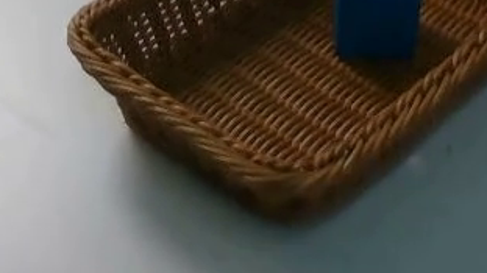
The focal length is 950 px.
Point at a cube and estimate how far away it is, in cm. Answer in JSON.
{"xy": [376, 0], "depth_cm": 58.8}
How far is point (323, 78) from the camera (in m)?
0.609
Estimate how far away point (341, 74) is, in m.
0.612
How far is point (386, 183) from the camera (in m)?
0.554
